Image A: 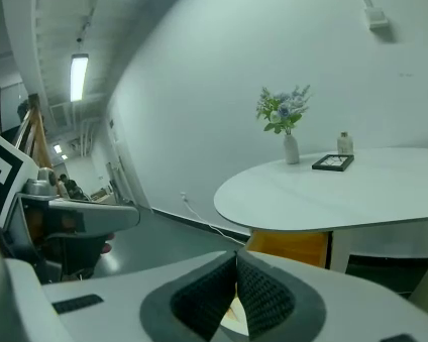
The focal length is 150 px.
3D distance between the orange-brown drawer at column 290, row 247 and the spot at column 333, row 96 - 26.6 inches
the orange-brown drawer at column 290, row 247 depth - 16.7 inches
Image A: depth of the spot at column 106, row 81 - 96.5 inches
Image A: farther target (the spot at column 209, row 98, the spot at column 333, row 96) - the spot at column 209, row 98
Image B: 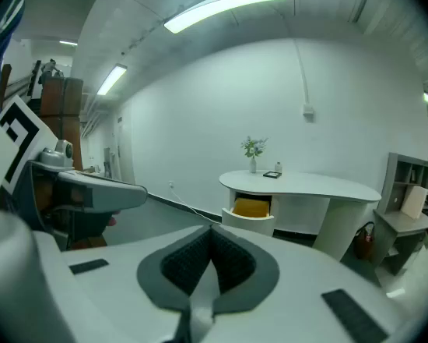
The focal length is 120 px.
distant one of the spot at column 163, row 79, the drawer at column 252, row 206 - the spot at column 163, row 79
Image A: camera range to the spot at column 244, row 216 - 13.3 inches
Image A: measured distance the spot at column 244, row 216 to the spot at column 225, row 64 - 36.1 inches
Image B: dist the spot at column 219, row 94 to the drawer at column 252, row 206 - 47.0 inches
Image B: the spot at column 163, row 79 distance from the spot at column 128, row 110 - 52.6 inches
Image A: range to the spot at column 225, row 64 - 33.1 inches
